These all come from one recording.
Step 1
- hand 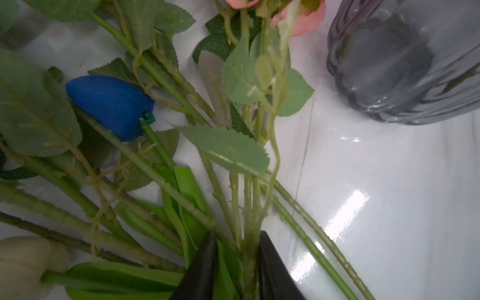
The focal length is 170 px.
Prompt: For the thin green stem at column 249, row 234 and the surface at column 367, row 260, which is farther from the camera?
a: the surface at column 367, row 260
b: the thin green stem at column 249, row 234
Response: a

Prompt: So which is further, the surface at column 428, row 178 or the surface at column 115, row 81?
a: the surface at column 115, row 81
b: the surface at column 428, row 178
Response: b

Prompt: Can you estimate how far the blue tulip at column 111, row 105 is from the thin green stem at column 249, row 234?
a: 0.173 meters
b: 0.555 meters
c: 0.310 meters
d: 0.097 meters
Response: d

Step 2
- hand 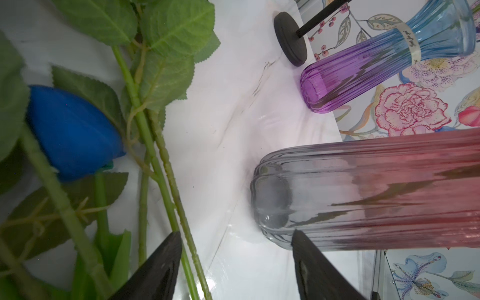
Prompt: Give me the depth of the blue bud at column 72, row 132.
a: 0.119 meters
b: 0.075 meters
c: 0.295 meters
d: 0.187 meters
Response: b

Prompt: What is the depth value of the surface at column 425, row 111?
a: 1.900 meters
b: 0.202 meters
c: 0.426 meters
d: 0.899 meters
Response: c

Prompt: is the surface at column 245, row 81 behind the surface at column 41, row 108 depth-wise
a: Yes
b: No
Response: a

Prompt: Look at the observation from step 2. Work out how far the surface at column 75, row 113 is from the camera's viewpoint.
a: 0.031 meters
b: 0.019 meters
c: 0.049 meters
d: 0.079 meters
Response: d

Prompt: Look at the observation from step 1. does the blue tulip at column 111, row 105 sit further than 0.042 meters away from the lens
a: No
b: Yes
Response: b

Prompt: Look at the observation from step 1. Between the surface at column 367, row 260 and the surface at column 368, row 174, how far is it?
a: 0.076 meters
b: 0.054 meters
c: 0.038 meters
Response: b

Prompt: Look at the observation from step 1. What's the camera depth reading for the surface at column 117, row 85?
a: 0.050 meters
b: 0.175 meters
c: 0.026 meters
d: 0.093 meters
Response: d

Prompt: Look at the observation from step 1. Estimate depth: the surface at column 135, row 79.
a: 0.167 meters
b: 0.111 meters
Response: b

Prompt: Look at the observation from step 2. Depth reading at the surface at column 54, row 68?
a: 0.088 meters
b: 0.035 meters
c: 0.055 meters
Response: a

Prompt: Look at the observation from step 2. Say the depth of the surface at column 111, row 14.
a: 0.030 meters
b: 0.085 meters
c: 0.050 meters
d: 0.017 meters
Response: b

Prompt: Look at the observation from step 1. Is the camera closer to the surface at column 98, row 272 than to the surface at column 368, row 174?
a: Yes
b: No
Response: a

